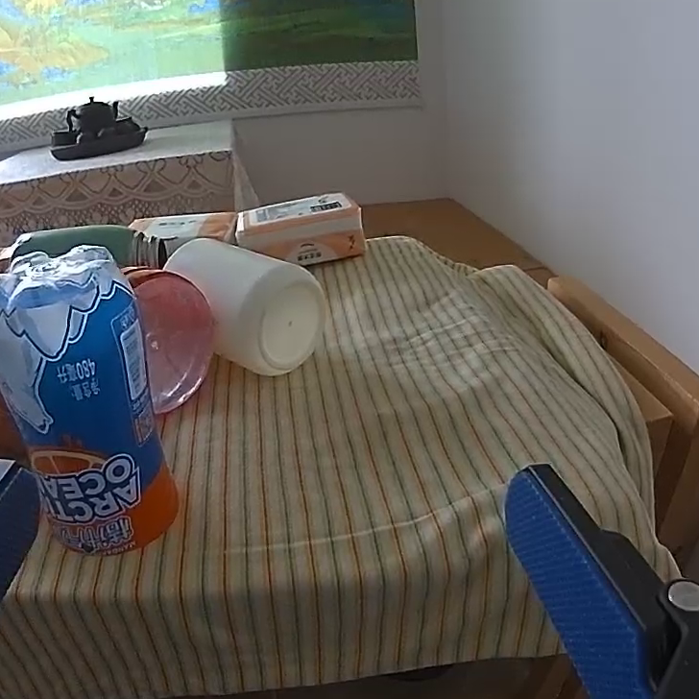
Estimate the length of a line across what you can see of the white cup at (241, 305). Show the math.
Actual size ≈ 6.9 cm
Endpoints: (225, 359), (257, 253)
Size in the image = √((257 − 225)² + (359 − 253)²) = 111 px
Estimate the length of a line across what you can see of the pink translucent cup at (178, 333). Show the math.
Actual size ≈ 7.9 cm
Endpoints: (165, 270), (191, 397)
Size in the image = √((191 − 165)² + (397 − 270)²) = 130 px
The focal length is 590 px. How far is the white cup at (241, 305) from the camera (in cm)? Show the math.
Distance = focal length × actual size / size in the image = 590 × 6.9 / 111 = 36.7 cm
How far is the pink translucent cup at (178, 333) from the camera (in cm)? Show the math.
Distance = focal length × actual size / size in the image = 590 × 7.9 / 130 = 35.9 cm
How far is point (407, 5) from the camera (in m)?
1.876
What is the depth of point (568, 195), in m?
1.259
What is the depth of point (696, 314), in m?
0.839
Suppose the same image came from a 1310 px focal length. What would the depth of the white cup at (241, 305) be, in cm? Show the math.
Distance = focal length × actual size / size in the image = 1310 × 6.9 / 111 = 81.4 cm
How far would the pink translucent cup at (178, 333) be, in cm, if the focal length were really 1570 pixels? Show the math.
Distance = focal length × actual size / size in the image = 1570 × 7.9 / 130 = 95.4 cm
